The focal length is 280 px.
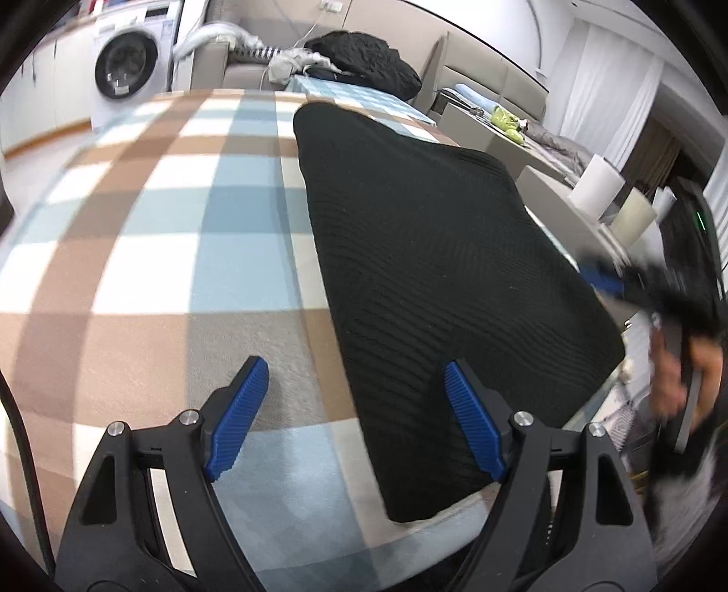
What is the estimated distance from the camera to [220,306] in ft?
0.487

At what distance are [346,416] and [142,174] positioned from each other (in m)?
0.283

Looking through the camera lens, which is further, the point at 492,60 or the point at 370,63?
the point at 492,60

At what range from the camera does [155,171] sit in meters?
0.211

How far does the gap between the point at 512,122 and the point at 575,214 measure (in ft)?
2.559

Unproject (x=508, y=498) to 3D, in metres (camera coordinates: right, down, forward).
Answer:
(0.034, 0.048, 0.042)

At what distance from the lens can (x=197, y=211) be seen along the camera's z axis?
0.631 ft

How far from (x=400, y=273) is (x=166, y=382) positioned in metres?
0.142

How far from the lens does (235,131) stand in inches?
12.13

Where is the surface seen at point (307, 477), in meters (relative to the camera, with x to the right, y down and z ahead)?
(-0.022, 0.087, 0.104)

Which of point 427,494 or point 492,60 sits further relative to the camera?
point 492,60

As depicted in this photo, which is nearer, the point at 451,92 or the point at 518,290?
the point at 518,290

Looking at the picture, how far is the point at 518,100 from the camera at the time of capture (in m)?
2.894

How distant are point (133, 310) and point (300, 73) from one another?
5.802 ft

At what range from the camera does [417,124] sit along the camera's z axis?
603 millimetres

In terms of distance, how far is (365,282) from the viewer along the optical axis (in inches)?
6.01

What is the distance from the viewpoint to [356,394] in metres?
0.127
